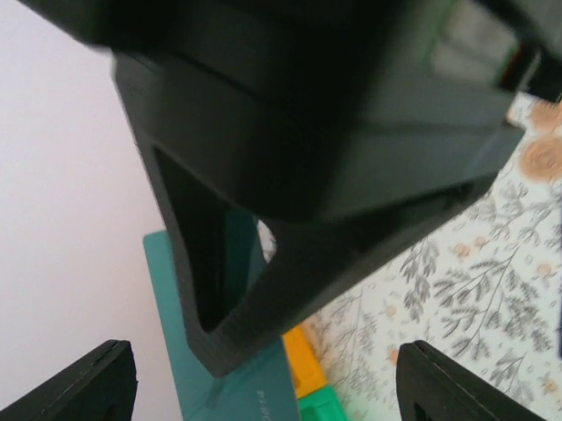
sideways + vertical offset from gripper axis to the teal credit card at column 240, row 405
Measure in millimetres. left 8, down 31
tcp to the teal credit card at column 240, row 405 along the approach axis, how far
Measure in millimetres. 13
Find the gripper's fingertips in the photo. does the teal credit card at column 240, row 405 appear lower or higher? lower
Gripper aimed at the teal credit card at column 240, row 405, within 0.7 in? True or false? false
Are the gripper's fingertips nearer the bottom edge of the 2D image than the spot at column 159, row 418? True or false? false
